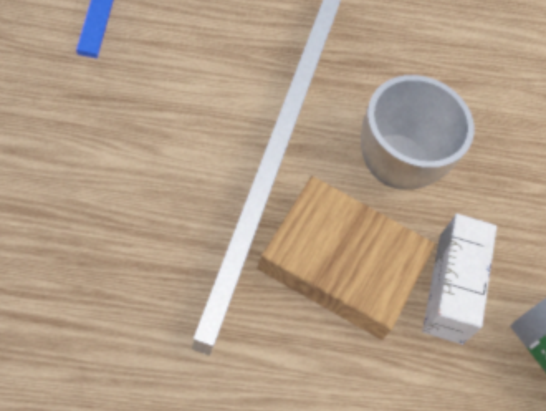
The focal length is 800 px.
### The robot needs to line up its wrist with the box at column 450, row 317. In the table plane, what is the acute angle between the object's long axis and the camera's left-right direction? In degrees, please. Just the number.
76

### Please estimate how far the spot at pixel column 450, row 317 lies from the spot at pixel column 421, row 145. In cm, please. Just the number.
12.6

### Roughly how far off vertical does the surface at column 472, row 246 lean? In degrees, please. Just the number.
90

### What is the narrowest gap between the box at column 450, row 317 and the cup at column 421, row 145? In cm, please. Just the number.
2.4

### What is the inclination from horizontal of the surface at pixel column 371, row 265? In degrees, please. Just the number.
0

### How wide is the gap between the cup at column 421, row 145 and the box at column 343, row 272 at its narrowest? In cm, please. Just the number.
2.1

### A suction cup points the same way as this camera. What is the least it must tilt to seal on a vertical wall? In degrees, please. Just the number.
60

